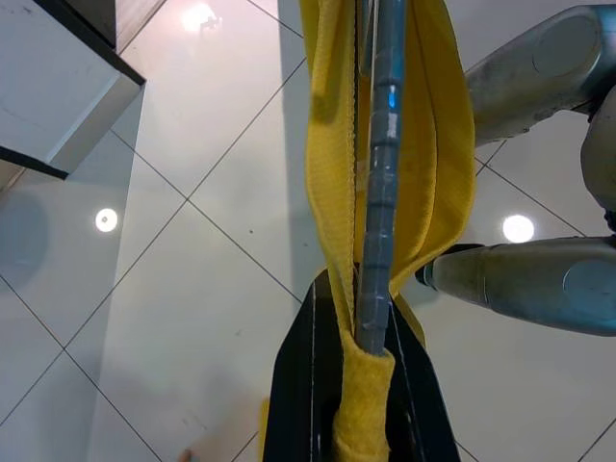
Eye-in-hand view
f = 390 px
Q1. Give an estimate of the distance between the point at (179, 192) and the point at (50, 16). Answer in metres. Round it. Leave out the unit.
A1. 0.49

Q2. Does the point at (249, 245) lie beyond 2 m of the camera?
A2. No.

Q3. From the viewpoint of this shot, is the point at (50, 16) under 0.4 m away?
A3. No.

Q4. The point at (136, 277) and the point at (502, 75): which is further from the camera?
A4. point at (136, 277)

